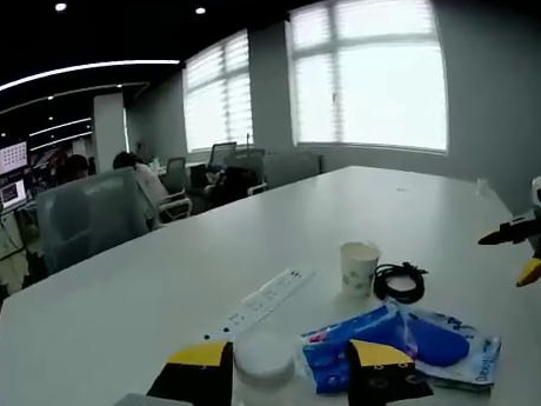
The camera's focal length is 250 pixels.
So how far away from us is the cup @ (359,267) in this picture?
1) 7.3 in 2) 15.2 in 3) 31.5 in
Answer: 2
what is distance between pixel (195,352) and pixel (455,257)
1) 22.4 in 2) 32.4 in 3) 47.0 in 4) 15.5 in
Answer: 1
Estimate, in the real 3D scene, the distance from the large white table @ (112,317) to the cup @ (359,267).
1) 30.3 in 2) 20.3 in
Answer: 2
